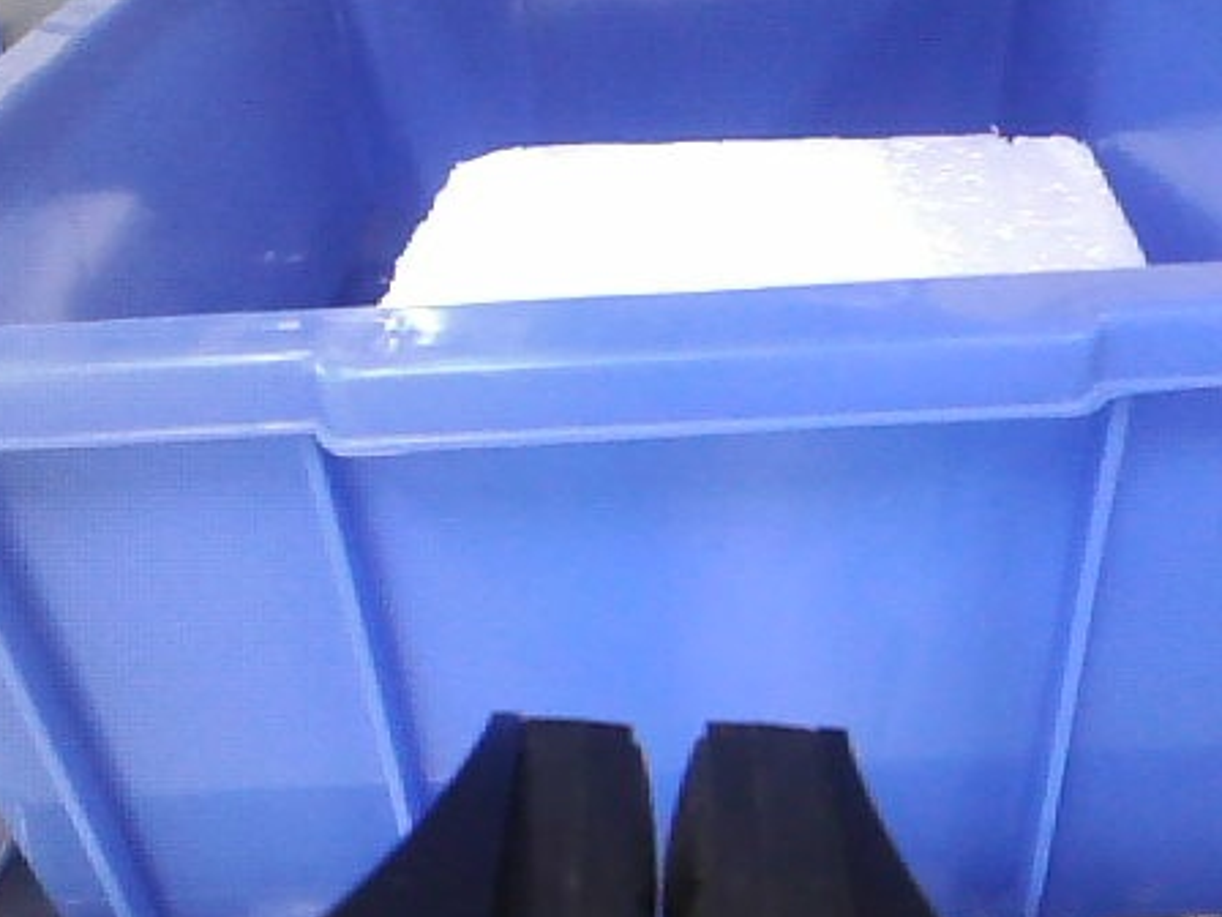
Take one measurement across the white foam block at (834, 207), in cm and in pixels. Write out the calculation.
True size: about 25.0 cm
Opposite edges: (417, 229), (1112, 194)
Apparent size = sqrt((1112 - 417)^2 + (229 - 194)^2) = 696 px
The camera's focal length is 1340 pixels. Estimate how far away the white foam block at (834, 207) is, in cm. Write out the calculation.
Depth = focal length * true size / apparent size = 1340 * 25.0 / 696 = 48.1 cm
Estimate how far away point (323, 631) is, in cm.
26.1
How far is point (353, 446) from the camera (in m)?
0.218
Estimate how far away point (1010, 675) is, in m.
0.274
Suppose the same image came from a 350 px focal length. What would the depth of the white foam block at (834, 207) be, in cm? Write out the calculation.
Depth = focal length * true size / apparent size = 350 * 25.0 / 696 = 12.6 cm
